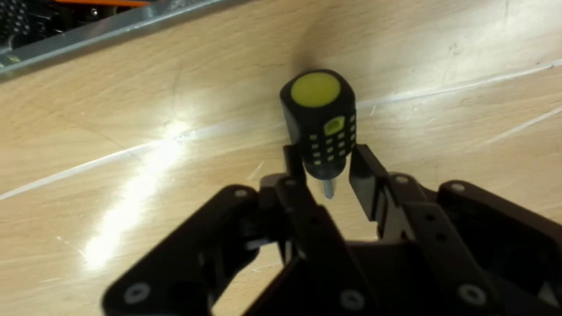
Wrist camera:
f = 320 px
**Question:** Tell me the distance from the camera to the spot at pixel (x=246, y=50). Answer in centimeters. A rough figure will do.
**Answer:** 17

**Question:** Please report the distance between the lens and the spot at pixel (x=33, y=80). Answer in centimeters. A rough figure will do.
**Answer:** 17

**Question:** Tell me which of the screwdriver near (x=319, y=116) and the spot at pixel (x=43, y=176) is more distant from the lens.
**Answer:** spot at pixel (x=43, y=176)

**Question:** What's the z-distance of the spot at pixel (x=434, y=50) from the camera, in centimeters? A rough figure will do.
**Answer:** 18

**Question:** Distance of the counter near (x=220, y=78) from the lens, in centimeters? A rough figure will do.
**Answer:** 18

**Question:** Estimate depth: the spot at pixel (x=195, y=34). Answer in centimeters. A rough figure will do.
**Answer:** 16

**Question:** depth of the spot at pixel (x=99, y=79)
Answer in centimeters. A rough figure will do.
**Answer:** 18

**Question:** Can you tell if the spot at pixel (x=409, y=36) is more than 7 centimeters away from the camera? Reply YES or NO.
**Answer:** YES

